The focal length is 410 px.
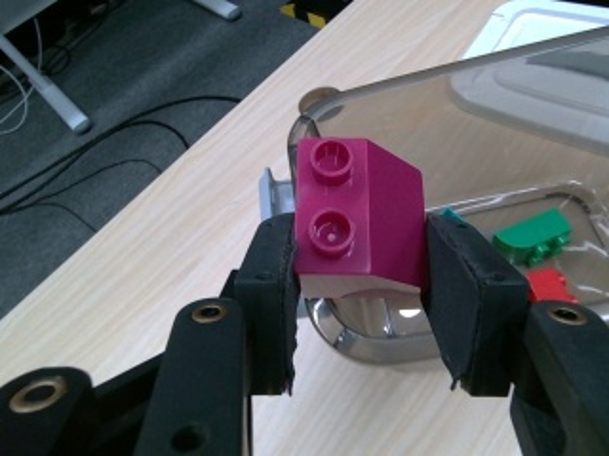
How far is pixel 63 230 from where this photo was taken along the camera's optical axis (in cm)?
133.6

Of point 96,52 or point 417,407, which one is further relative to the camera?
point 96,52

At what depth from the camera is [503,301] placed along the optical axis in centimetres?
7.2

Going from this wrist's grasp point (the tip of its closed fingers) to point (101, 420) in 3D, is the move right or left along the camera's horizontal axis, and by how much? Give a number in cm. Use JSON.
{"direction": "left", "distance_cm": 4.6}

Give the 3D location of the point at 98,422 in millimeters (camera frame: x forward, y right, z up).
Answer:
(62, -30, -29)

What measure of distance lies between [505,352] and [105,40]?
219.4 centimetres

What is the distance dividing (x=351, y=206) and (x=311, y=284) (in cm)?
2.1

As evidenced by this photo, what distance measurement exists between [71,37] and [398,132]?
215.4 centimetres

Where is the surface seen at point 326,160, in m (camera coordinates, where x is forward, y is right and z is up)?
(0.098, 0.005, 0.016)

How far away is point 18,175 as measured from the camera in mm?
1527

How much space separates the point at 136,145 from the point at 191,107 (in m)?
0.234

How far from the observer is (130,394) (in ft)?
0.219

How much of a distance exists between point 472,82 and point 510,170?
104 mm

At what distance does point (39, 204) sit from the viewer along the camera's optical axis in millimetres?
1423

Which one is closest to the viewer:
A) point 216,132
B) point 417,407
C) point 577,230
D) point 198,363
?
point 198,363

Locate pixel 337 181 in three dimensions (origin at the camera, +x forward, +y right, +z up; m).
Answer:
(0.094, 0.008, 0.011)

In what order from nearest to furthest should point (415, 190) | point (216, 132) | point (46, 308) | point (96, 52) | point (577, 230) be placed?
1. point (415, 190)
2. point (577, 230)
3. point (46, 308)
4. point (216, 132)
5. point (96, 52)

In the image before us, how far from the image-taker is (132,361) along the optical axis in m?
0.340

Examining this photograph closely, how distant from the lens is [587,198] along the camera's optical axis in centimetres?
31.3

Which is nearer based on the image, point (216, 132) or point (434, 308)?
point (434, 308)

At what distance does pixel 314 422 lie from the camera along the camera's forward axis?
28.2 centimetres

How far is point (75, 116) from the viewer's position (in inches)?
61.29

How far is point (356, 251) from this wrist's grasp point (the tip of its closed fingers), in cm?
2.2

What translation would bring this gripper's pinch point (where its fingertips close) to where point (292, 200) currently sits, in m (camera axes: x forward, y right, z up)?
(0.134, -0.023, 0.024)

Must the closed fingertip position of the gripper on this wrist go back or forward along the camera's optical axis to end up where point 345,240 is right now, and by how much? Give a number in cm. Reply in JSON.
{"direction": "back", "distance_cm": 2.0}

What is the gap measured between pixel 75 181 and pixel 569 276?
4.981 feet

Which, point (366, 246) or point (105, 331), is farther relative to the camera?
point (105, 331)
